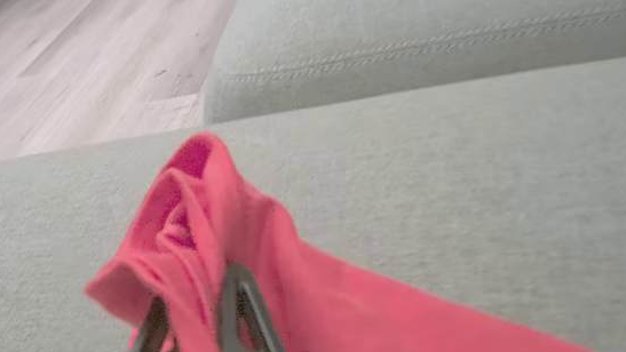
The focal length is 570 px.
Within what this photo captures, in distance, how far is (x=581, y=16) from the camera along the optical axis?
0.454 m

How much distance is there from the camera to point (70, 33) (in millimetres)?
1862

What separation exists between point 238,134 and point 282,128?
0.101 feet

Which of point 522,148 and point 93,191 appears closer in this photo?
point 522,148

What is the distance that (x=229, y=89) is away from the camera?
525mm

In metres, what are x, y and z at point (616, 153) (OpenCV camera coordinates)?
(0.121, -0.008, 0.258)

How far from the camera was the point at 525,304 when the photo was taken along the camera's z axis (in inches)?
7.79

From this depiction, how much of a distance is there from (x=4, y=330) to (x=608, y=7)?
1.470 feet

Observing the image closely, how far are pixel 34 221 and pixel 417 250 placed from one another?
219 millimetres

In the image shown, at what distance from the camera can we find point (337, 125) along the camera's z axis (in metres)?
0.333

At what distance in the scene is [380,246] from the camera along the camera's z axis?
233 mm

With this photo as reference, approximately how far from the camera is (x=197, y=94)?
1.250 meters

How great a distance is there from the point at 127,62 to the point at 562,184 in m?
1.446

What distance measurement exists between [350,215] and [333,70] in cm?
26.2

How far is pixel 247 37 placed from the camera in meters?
0.546

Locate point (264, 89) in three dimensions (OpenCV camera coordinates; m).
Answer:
(-0.044, -0.076, 0.510)

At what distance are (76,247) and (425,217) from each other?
0.565 feet

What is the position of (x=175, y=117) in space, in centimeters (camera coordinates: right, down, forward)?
(-29.2, -12.7, 119.2)

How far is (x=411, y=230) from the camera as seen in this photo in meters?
0.239
